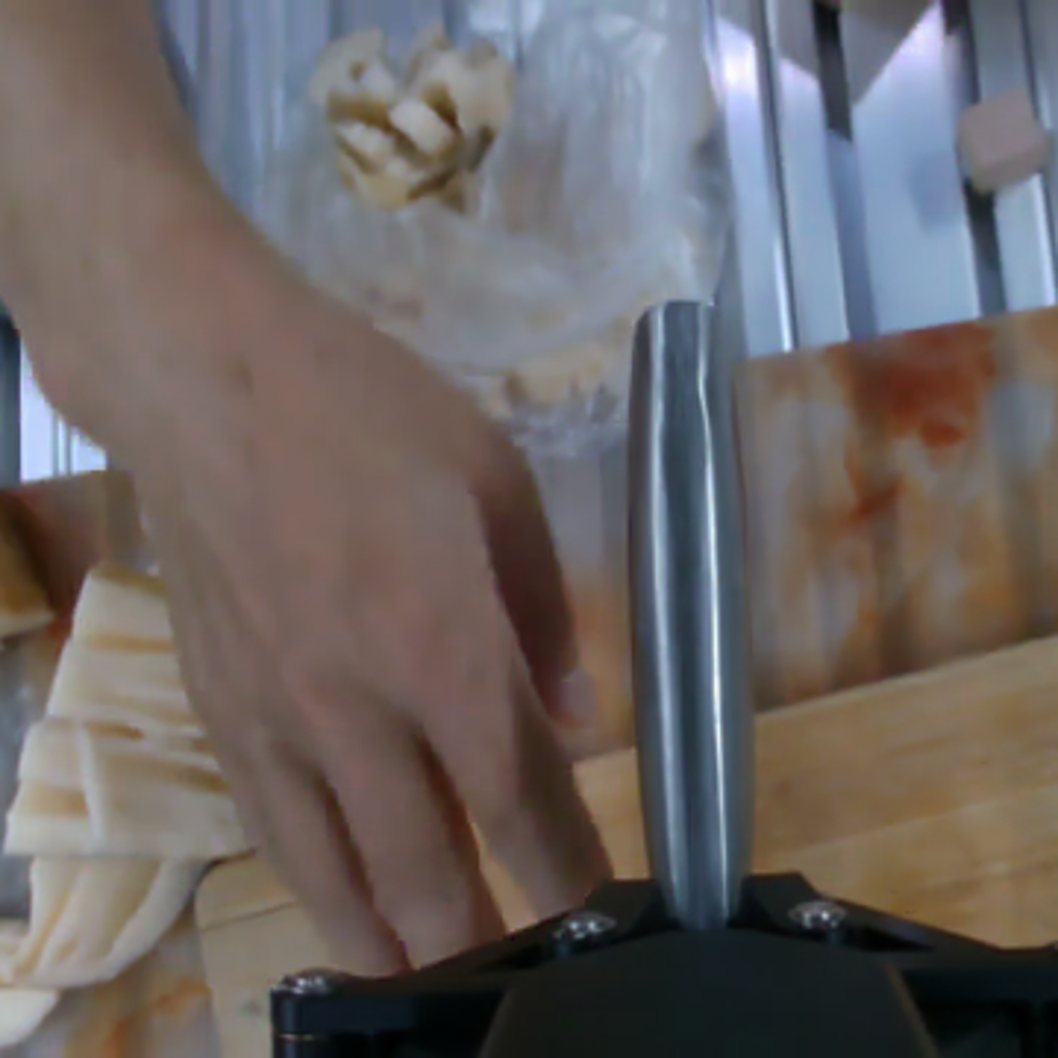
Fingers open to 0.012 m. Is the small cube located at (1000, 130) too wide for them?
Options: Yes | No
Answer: Yes
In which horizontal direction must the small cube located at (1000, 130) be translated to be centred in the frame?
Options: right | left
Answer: left
